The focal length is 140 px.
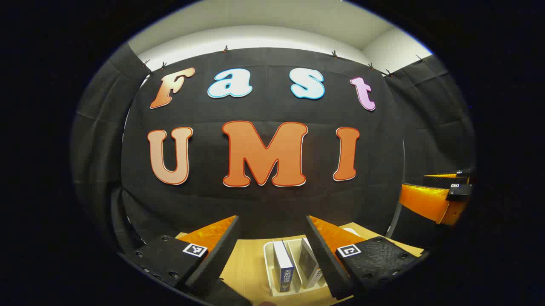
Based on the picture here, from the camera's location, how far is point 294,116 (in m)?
0.596

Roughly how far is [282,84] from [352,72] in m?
0.549

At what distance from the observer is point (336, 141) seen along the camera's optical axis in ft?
2.005

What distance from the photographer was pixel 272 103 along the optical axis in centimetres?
58.8

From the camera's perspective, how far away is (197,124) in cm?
56.3

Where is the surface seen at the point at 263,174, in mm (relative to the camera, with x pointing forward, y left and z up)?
(579, 37, -91)

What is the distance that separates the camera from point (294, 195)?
1.972ft

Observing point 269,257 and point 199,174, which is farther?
point 199,174

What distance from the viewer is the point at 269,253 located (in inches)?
14.29

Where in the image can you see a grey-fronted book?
(307, 262)

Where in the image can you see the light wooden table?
(249, 263)

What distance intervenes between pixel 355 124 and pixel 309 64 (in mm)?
473

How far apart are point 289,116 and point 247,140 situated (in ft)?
0.739

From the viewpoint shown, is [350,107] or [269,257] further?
[350,107]

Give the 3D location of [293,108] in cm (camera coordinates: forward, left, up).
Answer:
(59.6, -10.1, 25.1)

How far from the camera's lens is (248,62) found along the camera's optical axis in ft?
1.902

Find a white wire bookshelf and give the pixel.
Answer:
(269, 263)

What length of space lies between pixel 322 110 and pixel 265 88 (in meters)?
0.310

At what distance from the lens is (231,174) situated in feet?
1.870

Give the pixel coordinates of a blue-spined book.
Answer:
(284,272)
